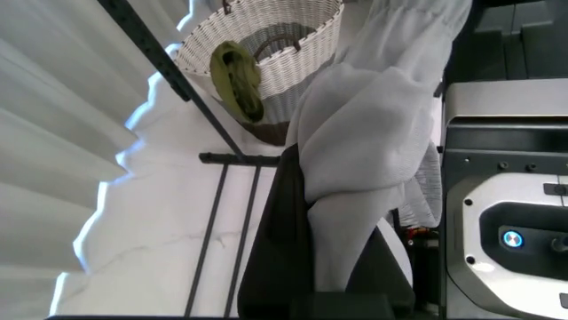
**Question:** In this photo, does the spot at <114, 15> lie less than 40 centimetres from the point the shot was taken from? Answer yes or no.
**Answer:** no

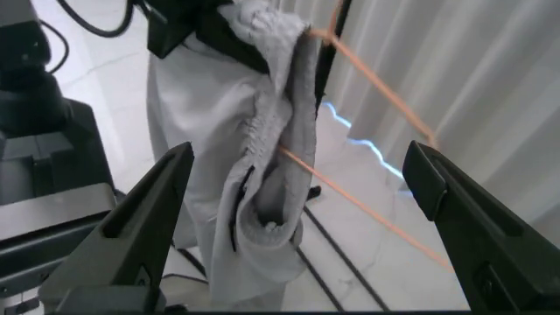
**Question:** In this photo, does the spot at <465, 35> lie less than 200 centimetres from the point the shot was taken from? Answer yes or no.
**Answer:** yes

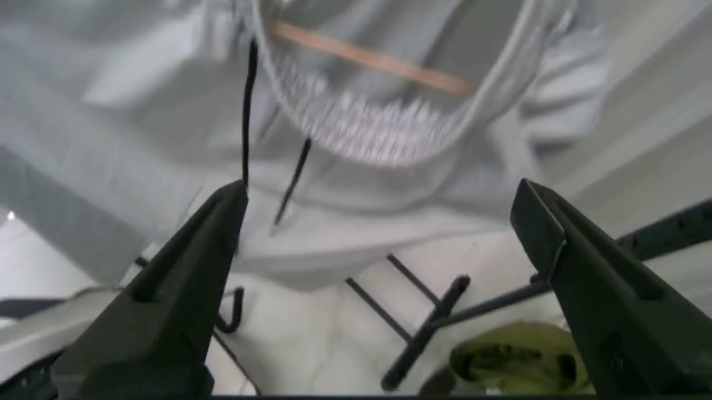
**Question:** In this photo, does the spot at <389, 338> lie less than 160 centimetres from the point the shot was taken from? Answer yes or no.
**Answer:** yes

